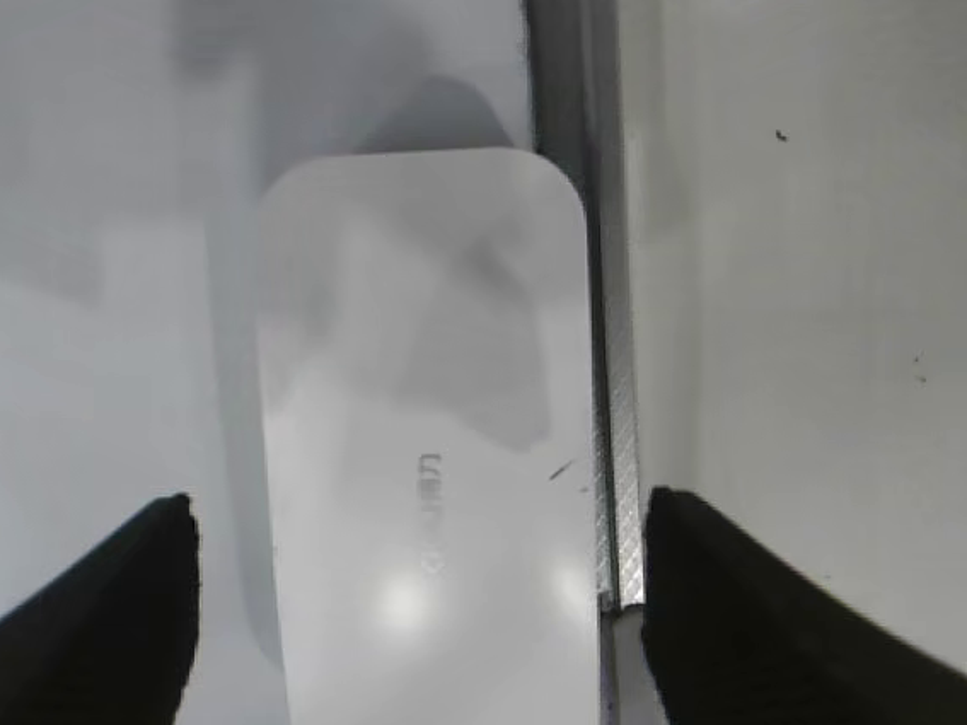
**Question:** Quick check: fingertips to the eraser at (x=422, y=488), along the approach axis, how far?
**Answer:** ~3.0cm

